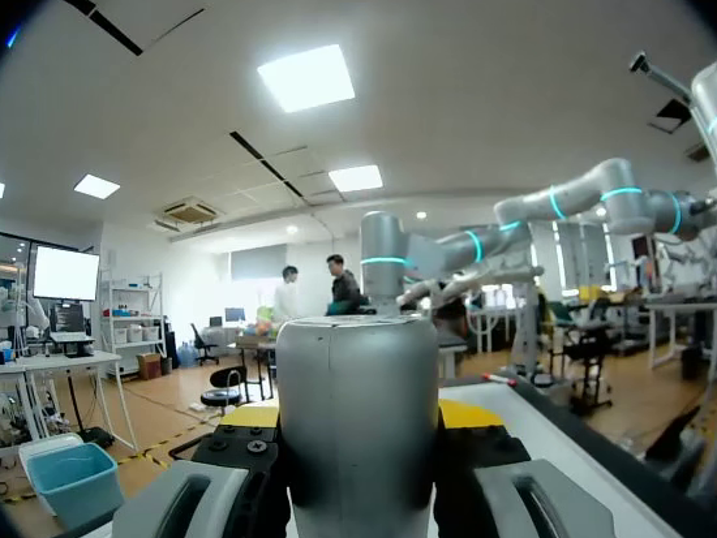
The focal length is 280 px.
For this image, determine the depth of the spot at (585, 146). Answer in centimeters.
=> Maybe 220.8 centimeters.
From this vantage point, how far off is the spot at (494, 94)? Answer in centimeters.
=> 180.7 centimeters or so.
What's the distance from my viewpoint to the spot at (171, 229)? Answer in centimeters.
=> Close to 402.7 centimeters.
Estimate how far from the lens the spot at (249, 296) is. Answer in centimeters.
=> Around 526.8 centimeters.
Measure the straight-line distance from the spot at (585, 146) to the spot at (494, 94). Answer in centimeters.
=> It's about 158.8 centimeters.
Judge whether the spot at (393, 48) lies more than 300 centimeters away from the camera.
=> no
